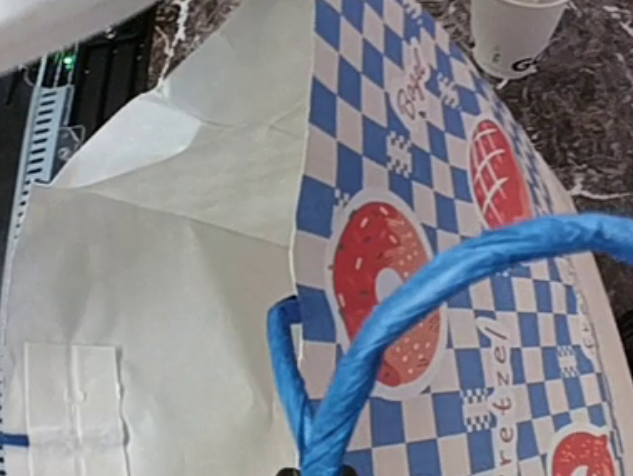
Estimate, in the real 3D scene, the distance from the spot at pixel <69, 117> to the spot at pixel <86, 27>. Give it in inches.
Somewhere around 18.0 inches.
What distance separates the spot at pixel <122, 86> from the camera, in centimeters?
Estimated at 51.7 centimeters.
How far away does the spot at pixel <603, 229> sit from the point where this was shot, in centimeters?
It's roughly 6.4 centimeters from the lens.
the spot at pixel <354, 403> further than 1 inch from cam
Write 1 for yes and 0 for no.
1
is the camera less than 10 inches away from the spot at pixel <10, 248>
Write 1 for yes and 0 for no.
0
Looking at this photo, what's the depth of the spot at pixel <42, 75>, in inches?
Roughly 21.0 inches from the viewpoint.
